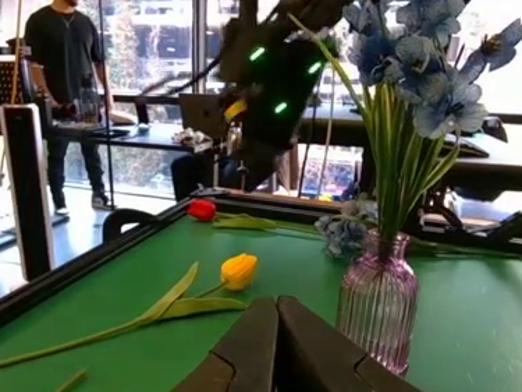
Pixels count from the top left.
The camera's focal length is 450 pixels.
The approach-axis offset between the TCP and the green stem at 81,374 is 0.211 meters.
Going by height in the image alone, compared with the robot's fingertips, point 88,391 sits lower.
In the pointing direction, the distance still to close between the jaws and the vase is 0.215 meters.
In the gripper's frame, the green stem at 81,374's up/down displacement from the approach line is 0.174 meters down.
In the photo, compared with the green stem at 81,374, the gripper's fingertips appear higher.
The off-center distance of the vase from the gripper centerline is 0.099 meters to the right.
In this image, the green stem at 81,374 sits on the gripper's left.
